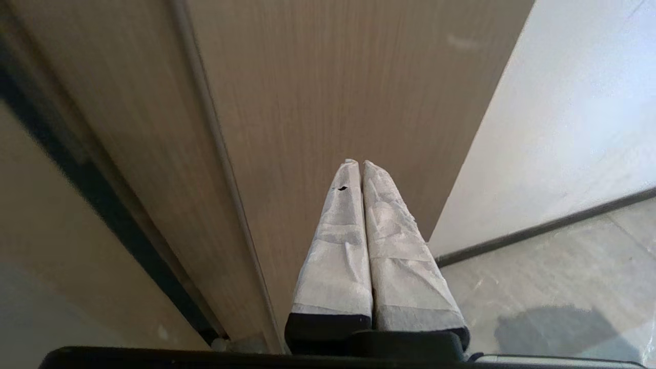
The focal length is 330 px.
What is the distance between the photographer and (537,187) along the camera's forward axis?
2.483ft

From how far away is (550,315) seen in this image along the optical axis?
80.8 centimetres

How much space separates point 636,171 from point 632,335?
426 millimetres

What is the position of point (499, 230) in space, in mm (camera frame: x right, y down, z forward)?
(450, 102, 876)

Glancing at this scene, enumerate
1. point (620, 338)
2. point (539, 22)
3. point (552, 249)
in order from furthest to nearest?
point (552, 249) → point (620, 338) → point (539, 22)

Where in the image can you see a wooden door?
(318,77)

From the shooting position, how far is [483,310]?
81.7cm

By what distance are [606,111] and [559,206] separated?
34.6cm

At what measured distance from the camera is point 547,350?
761mm

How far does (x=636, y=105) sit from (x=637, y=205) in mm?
592

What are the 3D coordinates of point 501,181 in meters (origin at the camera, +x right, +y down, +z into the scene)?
(0.354, -0.022, 0.681)

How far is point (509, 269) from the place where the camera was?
891 millimetres

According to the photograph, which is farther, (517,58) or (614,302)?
(614,302)

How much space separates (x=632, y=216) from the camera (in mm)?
1014

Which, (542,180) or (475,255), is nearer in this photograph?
(542,180)

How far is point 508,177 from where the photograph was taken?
0.68 m

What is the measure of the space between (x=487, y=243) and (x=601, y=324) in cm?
30.4

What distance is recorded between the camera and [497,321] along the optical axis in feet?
2.62
